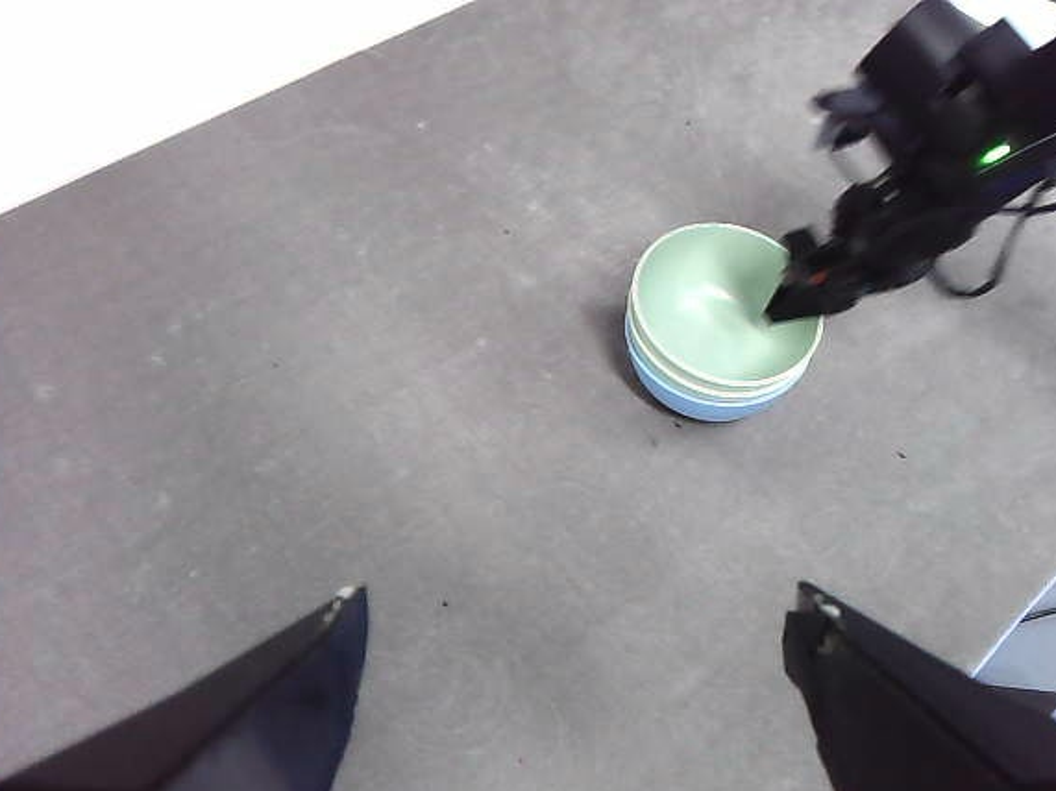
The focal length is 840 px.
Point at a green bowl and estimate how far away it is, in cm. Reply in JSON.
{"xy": [707, 278], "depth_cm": 67.9}
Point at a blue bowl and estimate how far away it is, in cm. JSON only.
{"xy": [683, 401], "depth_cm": 61.8}
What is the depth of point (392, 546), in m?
0.58
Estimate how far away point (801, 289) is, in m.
0.59
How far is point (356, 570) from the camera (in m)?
0.57
